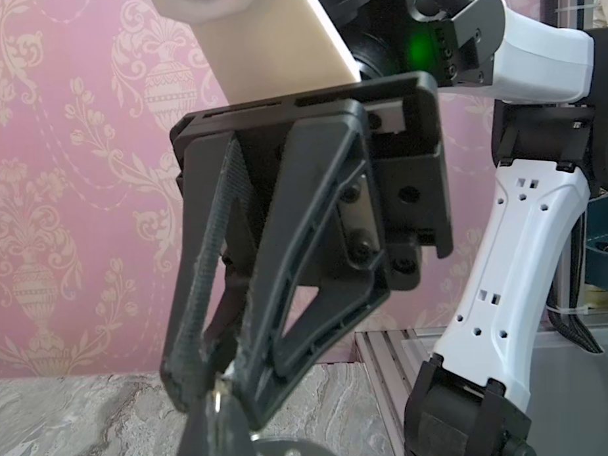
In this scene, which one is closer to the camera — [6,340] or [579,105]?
[579,105]

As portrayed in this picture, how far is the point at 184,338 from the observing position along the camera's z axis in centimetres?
11.4

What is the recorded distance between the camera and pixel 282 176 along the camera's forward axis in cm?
13.3

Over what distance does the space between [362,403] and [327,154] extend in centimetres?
54.0

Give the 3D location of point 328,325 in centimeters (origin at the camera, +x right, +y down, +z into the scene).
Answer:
(0.6, 2.7, 14.3)

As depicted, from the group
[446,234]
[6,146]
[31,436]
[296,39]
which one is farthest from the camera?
[6,146]

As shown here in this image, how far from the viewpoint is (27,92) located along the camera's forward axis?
0.60 metres

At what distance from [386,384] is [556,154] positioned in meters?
0.36

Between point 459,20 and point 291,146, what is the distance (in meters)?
0.15

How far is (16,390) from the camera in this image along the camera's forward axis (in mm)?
643

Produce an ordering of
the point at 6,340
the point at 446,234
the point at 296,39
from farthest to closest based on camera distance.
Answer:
the point at 6,340
the point at 446,234
the point at 296,39

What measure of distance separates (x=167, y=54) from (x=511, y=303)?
50.5 centimetres

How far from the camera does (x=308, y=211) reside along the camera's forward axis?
125mm

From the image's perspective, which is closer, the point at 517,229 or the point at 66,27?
the point at 517,229

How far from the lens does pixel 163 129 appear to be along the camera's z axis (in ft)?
2.09

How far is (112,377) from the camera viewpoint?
2.200ft

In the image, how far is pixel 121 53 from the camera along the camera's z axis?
598mm

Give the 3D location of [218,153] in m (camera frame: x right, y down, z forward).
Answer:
(-0.030, -0.024, 0.147)

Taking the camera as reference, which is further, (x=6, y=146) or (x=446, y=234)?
(x=6, y=146)

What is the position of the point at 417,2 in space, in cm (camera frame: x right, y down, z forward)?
(5.9, -11.4, 24.1)

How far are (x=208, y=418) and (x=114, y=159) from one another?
63.7 cm

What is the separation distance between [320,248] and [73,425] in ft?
1.92

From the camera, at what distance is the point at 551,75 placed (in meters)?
0.37
